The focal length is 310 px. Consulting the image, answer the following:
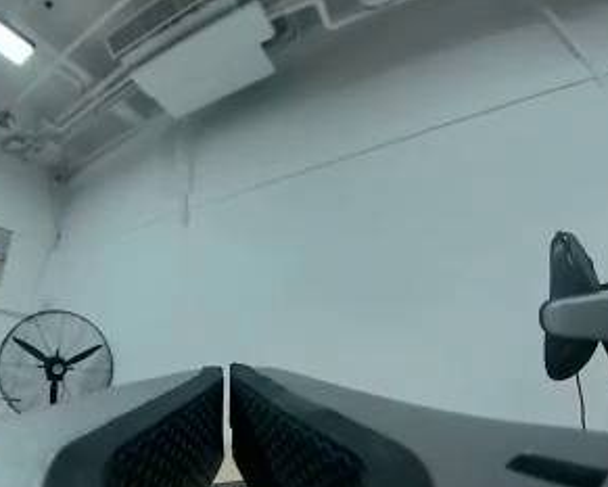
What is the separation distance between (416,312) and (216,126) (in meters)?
1.777

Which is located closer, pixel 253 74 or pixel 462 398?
pixel 462 398

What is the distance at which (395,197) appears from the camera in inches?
62.16

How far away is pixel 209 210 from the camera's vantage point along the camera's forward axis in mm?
1933

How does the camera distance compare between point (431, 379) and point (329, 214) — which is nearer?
point (431, 379)

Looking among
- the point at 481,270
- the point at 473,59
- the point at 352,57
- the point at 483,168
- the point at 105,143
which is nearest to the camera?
the point at 481,270

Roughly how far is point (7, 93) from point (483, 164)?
134.01 inches

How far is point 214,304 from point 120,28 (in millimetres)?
1772

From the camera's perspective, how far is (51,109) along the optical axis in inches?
80.24

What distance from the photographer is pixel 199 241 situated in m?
1.888

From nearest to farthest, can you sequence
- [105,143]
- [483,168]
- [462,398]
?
[462,398]
[483,168]
[105,143]

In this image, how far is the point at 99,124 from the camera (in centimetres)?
231.8

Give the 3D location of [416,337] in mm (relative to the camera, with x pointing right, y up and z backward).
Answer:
(487, -398, -1369)

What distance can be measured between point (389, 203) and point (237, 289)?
35.62 inches

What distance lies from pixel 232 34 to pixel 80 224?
2.159 meters

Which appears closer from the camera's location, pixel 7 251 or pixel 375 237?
pixel 375 237

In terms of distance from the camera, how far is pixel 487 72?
158.5cm

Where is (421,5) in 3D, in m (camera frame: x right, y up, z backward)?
(0.898, 1.575, -1.862)

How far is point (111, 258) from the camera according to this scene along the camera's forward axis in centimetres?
211.8

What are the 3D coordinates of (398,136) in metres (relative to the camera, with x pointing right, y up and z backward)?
(0.516, 0.552, -1.665)

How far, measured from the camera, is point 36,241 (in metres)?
2.291

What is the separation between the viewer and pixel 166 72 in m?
1.662

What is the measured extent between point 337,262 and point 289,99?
1150 millimetres
